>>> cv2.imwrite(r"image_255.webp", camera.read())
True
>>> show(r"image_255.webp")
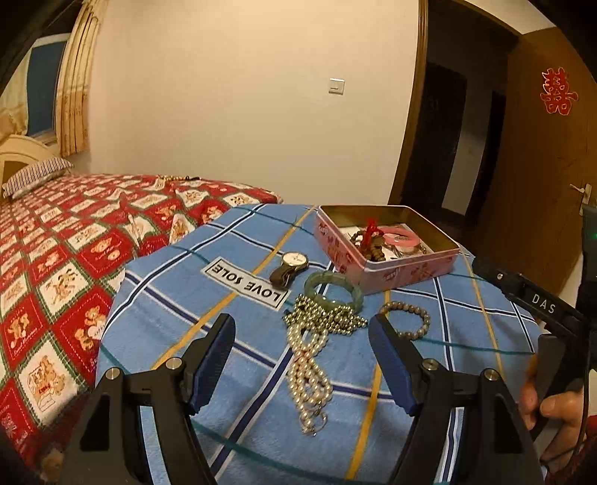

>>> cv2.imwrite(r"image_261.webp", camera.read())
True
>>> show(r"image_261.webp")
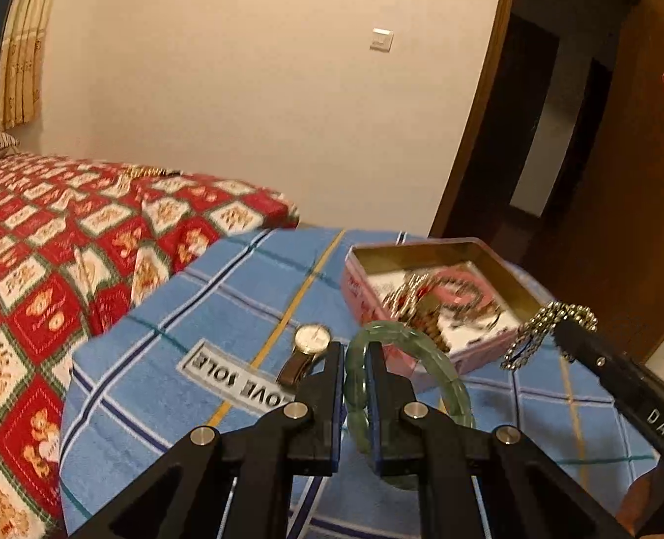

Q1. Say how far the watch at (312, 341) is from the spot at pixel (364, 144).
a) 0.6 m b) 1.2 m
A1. b) 1.2 m

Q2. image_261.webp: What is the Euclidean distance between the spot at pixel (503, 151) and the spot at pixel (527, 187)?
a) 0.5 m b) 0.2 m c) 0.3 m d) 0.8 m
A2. a) 0.5 m

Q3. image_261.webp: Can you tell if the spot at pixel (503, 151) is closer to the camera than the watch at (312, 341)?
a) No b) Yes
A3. a) No

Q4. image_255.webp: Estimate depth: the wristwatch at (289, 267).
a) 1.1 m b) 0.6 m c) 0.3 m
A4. c) 0.3 m

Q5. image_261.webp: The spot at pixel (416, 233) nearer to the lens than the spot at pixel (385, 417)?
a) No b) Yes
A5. a) No

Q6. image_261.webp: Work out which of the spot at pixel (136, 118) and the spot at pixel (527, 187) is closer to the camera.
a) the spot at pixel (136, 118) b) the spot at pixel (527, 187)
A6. a) the spot at pixel (136, 118)

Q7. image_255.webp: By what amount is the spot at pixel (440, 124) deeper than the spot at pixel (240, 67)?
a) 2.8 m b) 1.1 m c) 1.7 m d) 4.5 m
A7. b) 1.1 m

